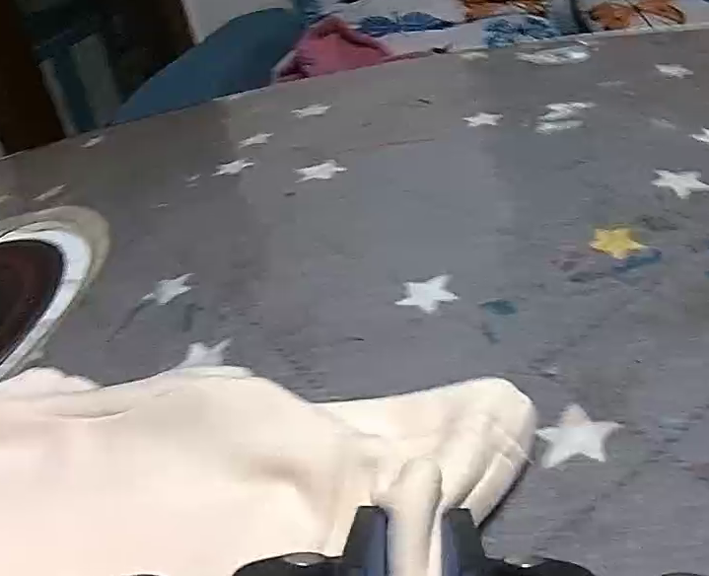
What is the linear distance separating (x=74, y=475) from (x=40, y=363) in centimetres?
13.6

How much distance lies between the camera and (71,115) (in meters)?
3.025

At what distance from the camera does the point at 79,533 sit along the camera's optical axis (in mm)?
172

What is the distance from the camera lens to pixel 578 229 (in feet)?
0.943

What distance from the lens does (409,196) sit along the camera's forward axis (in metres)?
0.351

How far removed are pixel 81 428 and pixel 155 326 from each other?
0.100 meters

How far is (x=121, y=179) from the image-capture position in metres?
0.504

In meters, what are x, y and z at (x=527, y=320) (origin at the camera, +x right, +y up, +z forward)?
(0.058, -0.011, 0.245)

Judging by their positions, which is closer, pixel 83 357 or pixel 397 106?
pixel 83 357

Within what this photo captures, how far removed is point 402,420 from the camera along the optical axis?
18.1 cm

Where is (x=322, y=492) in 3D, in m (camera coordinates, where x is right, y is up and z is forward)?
(-0.007, -0.046, 0.161)

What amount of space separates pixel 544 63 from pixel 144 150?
30.5cm

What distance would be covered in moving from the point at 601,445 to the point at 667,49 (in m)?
0.388

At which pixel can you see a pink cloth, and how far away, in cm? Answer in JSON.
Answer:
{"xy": [331, 48], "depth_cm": 153.7}

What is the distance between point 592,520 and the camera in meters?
0.168

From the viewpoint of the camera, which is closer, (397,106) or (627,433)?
(627,433)

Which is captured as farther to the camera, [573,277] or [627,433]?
[573,277]

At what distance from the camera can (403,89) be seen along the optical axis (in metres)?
0.509
